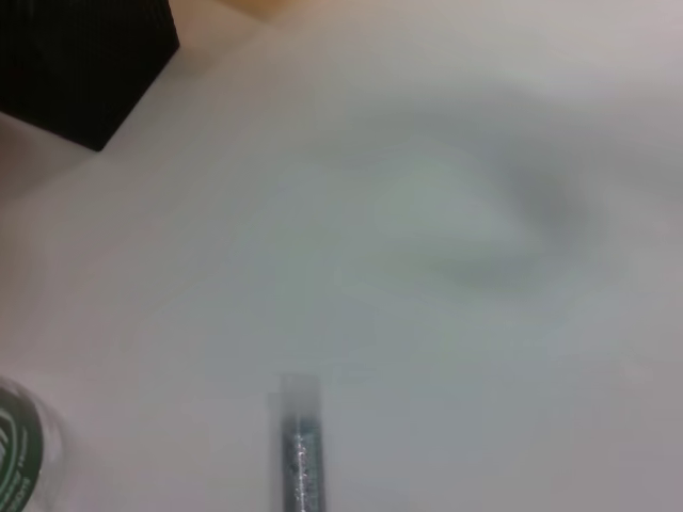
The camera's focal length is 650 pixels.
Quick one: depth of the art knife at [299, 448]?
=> About 23.7 centimetres.
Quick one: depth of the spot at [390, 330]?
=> About 25.8 centimetres.
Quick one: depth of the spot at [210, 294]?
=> About 26.3 centimetres.
